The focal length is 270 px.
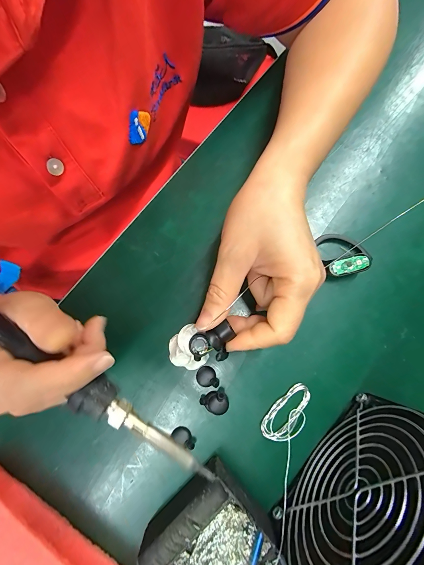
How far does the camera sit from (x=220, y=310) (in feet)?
0.550

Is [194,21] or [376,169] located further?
[376,169]

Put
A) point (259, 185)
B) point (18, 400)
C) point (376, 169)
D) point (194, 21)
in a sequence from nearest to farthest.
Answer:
1. point (18, 400)
2. point (259, 185)
3. point (194, 21)
4. point (376, 169)

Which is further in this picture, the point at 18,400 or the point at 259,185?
the point at 259,185

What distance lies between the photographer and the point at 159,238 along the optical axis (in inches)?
9.68

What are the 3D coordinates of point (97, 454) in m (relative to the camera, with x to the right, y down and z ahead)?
(-0.090, 0.136, 0.210)

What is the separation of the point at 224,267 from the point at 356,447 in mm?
146

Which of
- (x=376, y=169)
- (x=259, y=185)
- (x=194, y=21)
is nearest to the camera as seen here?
(x=259, y=185)

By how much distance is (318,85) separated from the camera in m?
0.199

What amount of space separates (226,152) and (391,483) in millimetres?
276

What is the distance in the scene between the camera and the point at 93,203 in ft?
0.767

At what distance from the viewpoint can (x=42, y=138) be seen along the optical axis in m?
0.179

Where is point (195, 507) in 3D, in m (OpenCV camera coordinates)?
(-0.011, 0.145, 0.170)

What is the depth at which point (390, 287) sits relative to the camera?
0.232 metres

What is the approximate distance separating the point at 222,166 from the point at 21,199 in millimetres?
171

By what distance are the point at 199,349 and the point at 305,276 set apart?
88 mm

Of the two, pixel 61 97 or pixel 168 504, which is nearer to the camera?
pixel 61 97

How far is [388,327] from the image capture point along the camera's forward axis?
225mm

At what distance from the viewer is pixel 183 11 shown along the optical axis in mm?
182

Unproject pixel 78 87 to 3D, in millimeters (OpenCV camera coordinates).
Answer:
(-89, -130, 177)

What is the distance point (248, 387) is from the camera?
22.1 centimetres

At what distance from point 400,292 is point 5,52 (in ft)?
1.036

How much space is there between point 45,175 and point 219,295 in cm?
15.4
